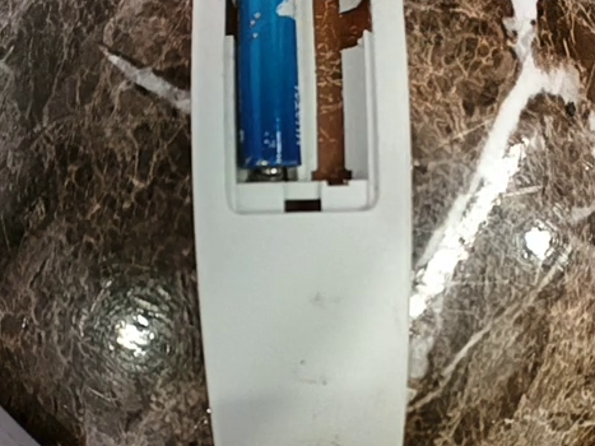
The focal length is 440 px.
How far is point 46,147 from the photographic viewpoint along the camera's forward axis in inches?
3.45

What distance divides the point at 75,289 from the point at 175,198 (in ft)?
0.105

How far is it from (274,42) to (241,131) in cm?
1.6

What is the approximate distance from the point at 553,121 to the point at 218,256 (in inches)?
3.14

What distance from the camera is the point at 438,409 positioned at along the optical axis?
0.092m

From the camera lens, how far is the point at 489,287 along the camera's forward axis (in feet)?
0.295

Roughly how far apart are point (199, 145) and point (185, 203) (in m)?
0.024

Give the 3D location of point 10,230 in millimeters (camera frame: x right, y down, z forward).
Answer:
(-68, 1, 89)

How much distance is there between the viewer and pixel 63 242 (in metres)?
0.089

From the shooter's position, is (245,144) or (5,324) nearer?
(245,144)

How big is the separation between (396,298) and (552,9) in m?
0.081

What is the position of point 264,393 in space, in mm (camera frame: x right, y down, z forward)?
(-6, 29, 70)

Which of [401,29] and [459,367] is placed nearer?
[401,29]

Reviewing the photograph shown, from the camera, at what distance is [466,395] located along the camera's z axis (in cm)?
9.2

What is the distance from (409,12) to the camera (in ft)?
0.283

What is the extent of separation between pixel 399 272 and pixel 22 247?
8.4 centimetres

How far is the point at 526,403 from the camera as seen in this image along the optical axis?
0.092m

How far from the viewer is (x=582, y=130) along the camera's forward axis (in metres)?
0.088

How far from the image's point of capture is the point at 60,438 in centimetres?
9.2

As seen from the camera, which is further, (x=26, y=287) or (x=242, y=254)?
(x=26, y=287)

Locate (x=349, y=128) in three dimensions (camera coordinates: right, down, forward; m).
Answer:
(0.009, -0.016, 0.074)
